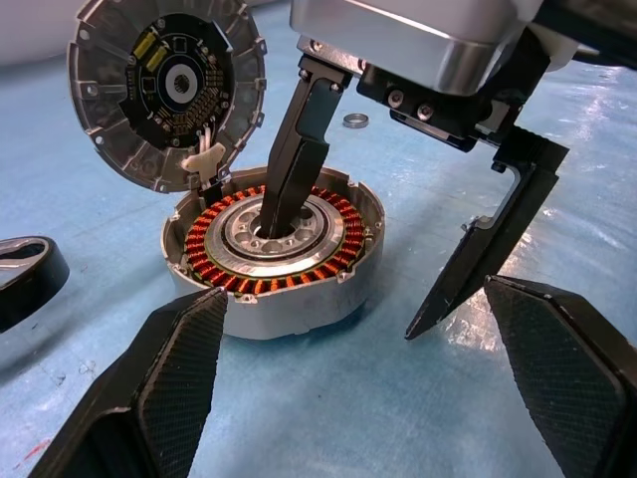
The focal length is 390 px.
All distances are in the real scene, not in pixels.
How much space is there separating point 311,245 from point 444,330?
2.51 inches

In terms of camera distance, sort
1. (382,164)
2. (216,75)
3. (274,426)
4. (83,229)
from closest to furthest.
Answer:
(274,426)
(216,75)
(83,229)
(382,164)

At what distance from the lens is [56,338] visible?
6.16 inches

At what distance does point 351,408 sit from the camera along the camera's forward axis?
132 mm

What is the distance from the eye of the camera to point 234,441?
0.124 m

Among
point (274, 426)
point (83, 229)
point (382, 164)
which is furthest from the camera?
point (382, 164)

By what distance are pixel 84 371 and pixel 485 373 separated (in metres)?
0.149

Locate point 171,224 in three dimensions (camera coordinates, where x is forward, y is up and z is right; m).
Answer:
(0.158, 0.007, -0.060)

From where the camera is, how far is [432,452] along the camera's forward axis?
0.121 meters

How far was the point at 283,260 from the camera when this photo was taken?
0.147 m

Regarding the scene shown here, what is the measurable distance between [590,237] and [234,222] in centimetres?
18.7

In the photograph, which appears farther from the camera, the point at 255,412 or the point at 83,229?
the point at 83,229

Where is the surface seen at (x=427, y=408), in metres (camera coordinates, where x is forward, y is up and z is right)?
(0.132, -0.057, 0.036)

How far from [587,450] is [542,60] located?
98 mm

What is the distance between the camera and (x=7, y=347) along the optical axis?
153mm

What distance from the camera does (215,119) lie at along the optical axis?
167 millimetres

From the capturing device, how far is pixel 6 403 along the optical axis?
0.442 ft

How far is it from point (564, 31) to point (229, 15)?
122mm

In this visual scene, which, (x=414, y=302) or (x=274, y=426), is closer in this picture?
(x=274, y=426)

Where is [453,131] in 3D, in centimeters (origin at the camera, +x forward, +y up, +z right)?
(11.8, 3.3, 4.0)

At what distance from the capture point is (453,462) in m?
0.119

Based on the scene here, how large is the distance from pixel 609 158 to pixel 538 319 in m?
0.271

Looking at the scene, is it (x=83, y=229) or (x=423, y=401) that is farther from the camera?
(x=83, y=229)
